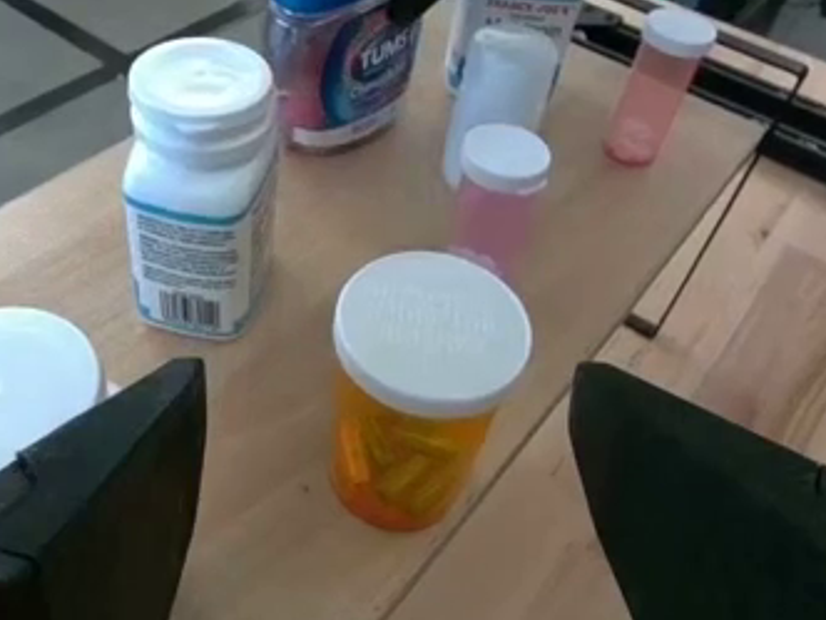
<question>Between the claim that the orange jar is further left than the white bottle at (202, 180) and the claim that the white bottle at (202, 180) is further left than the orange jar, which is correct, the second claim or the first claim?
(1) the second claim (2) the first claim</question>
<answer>1</answer>
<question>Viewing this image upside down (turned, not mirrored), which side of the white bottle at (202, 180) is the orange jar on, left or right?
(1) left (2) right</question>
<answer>1</answer>
